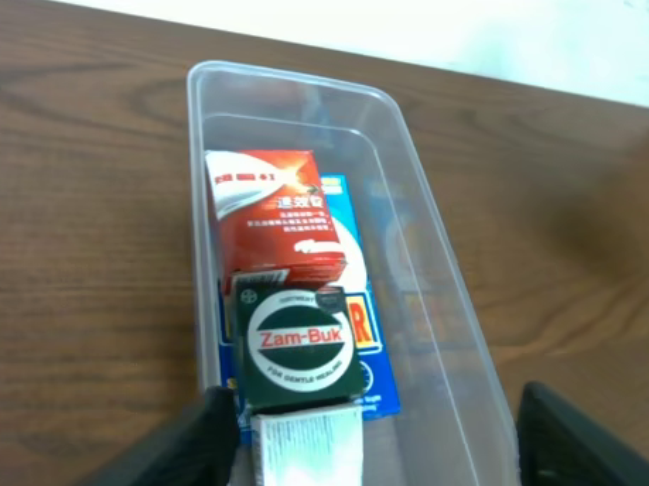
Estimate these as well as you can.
The gripper needs to line up with the red-and-white box @ (280, 247); what side-to-side move does that take?
A) left: 46 millimetres B) right: 46 millimetres
Answer: A
In order to align with the container @ (440, 449), should the arm translate left or right?
A) right B) left
Answer: A
Find how much the container @ (440, 449) is above or below the end effector axis, per the wrist camera.
A) down: 135 millimetres B) up: 135 millimetres
Answer: A
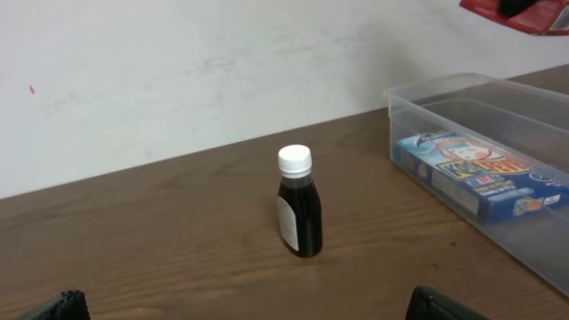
The gripper needs to line up with the blue box @ (489, 181); what side-to-side move does that take?
A) left: 237 millimetres B) right: 237 millimetres
Answer: B
In order to align with the bottle @ (301, 219), should the arm translate left or right?
A) left B) right
Answer: B
